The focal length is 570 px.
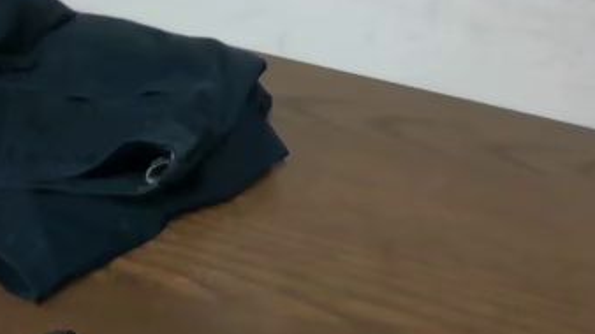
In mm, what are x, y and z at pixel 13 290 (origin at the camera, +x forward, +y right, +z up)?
(304, -141, -62)

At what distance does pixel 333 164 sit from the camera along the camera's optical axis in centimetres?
45.8

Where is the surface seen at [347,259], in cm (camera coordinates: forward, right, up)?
(36.9, 3.3, -5.9)

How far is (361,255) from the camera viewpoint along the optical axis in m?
0.374

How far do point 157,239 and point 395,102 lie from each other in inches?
12.02

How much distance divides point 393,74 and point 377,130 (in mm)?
119

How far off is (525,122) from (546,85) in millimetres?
48

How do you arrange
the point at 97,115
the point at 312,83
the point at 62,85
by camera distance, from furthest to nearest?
the point at 312,83 → the point at 62,85 → the point at 97,115

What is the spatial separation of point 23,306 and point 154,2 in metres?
0.392

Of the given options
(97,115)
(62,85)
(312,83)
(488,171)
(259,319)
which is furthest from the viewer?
(312,83)

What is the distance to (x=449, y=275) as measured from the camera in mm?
371

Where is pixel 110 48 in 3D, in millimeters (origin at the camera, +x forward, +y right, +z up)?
(468, -146, 94)

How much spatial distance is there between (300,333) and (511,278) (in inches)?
6.19

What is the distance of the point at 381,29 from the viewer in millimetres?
587

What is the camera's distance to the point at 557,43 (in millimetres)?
566

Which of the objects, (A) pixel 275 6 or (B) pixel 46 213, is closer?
(B) pixel 46 213

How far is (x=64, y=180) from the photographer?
0.335m

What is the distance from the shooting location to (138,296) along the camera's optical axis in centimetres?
31.8

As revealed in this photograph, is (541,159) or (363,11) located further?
(363,11)

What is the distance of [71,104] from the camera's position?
0.412 m

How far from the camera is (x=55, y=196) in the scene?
327 mm

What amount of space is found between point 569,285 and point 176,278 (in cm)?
26.2
